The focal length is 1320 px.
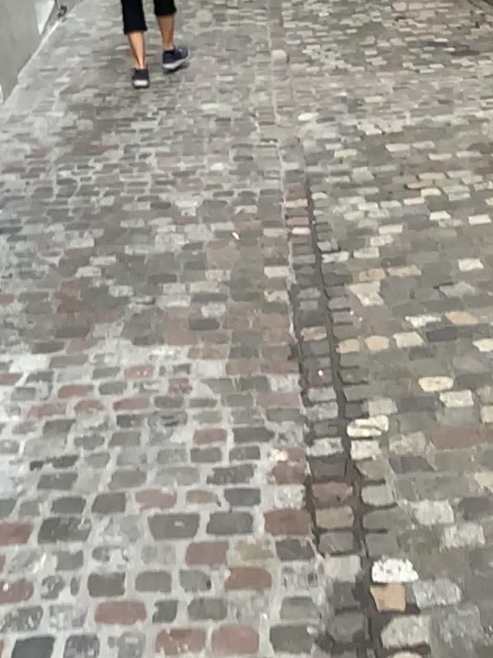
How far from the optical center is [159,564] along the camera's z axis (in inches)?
107

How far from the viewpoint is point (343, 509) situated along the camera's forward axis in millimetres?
2881

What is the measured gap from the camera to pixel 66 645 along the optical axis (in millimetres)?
2481

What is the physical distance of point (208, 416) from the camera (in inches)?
131

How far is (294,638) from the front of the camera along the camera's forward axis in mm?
2475

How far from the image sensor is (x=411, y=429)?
3.20m
